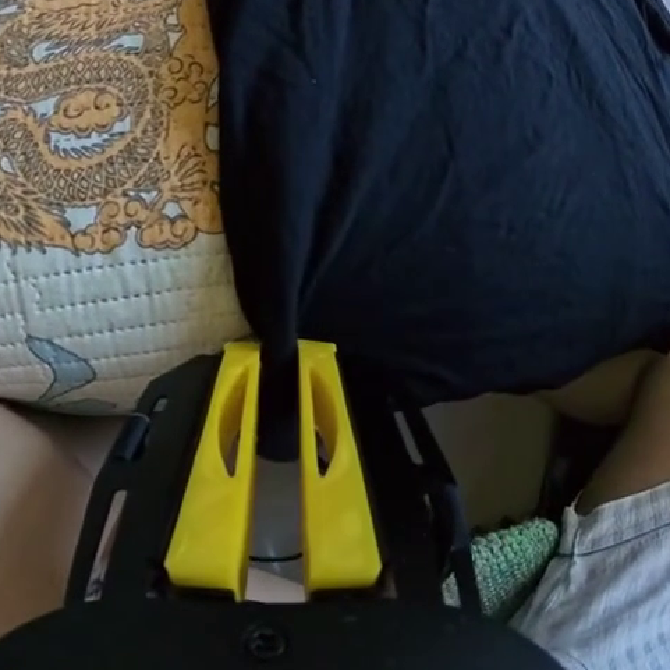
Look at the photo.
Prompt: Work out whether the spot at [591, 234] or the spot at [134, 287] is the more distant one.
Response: the spot at [591, 234]

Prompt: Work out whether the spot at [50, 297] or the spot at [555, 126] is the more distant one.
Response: the spot at [555, 126]

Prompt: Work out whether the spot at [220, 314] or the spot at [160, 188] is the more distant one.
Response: the spot at [220, 314]

